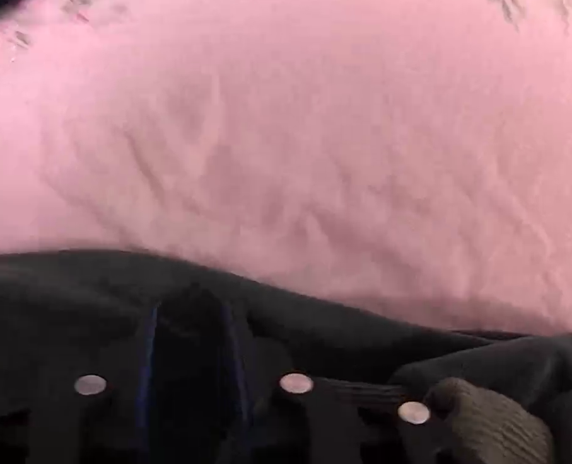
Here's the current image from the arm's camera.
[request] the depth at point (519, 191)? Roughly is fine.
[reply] 17 centimeters
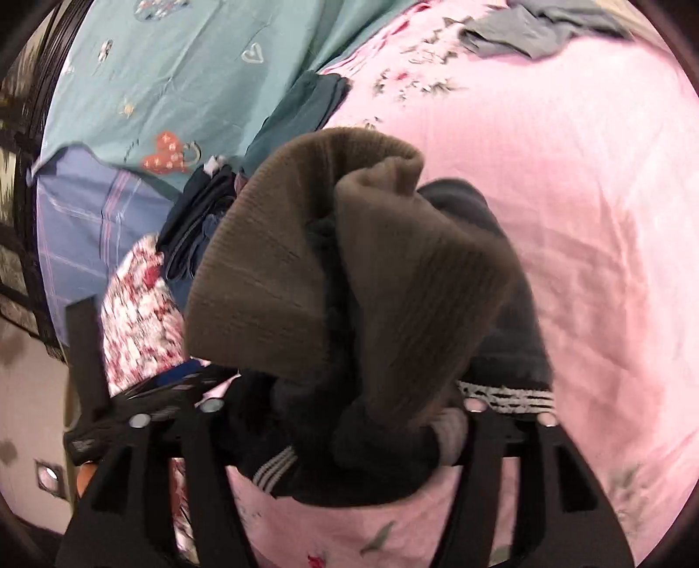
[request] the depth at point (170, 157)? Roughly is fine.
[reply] 52 centimeters
